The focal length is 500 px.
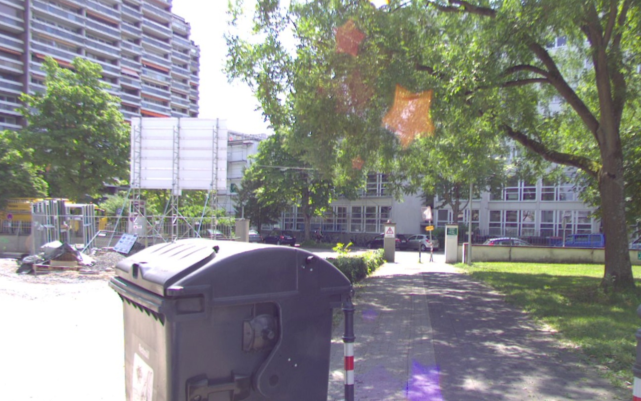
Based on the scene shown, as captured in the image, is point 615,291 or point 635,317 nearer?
point 635,317

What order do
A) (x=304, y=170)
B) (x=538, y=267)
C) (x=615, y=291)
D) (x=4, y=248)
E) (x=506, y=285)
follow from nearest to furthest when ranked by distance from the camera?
(x=615, y=291)
(x=506, y=285)
(x=538, y=267)
(x=4, y=248)
(x=304, y=170)

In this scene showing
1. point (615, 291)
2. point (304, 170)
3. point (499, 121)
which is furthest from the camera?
point (304, 170)

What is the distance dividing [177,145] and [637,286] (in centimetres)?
2164

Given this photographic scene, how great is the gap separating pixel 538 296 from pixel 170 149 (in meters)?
20.7

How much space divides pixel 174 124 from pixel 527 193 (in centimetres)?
3936

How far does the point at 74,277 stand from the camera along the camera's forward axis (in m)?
16.0

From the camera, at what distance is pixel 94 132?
98.4ft

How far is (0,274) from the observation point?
1708 cm

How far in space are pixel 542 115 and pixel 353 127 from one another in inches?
272

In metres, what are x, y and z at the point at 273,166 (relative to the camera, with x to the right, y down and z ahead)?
(-3.94, -2.73, 42.91)

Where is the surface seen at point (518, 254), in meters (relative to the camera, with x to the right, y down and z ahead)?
(9.51, 2.51, 23.11)

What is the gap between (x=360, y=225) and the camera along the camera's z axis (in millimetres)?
53625

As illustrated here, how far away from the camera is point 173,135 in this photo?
2583cm

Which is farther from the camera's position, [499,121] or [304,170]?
[304,170]

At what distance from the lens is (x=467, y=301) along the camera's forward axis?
902 centimetres

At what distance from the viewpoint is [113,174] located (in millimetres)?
30540

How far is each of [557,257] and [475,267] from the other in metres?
5.89

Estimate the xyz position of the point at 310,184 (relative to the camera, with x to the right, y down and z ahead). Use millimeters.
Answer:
(-859, -1400, 47161)

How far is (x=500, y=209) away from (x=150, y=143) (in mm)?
39297

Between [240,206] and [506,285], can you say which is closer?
[506,285]

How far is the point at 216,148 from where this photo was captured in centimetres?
2556

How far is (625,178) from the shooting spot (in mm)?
10015
